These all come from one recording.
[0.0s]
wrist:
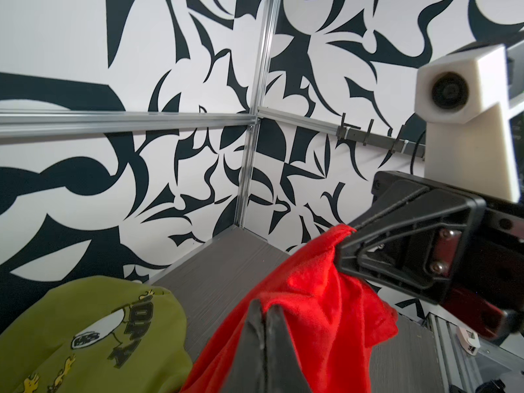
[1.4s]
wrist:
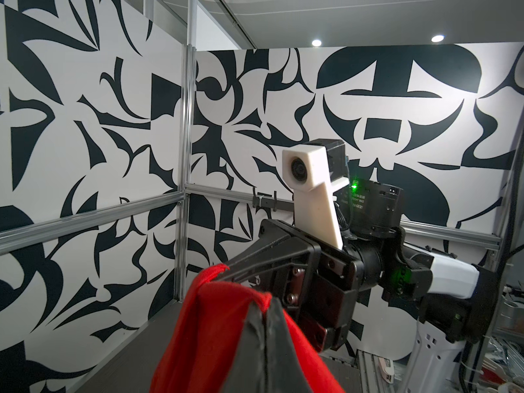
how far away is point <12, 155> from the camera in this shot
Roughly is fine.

423mm

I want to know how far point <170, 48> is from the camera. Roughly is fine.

745mm

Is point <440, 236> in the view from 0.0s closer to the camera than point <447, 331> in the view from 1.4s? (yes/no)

Yes

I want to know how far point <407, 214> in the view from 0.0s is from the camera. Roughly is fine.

138mm

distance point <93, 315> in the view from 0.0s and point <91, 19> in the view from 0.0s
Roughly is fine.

489mm

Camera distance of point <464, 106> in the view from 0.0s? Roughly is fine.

127mm

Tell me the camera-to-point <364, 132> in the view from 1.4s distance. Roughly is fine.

685mm

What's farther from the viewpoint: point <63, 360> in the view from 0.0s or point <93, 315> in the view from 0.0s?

Point <93, 315> in the view from 0.0s

